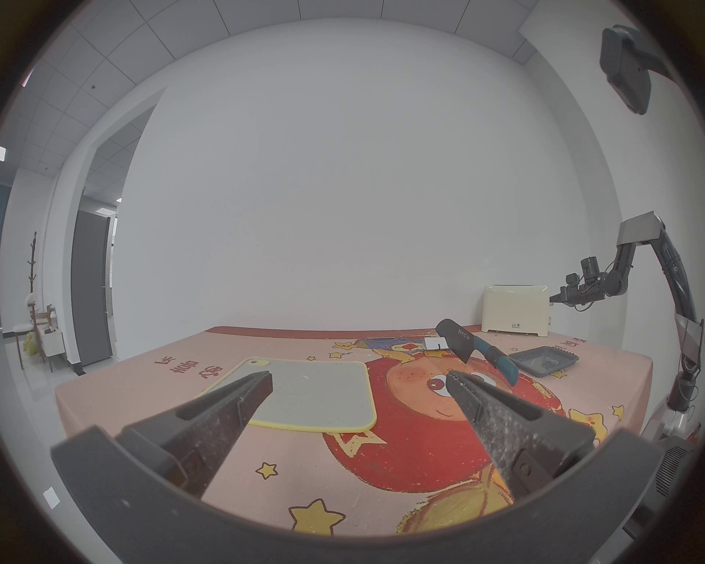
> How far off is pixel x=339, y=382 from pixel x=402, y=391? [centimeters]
Approx. 10.5 centimeters
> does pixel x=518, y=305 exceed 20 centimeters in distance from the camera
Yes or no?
Yes
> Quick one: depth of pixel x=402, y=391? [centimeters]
Approx. 27.2 centimeters
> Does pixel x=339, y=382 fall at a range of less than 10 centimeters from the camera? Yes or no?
No
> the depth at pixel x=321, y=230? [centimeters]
Approx. 65.2 centimeters
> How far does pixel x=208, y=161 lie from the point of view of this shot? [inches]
Approx. 24.5 inches
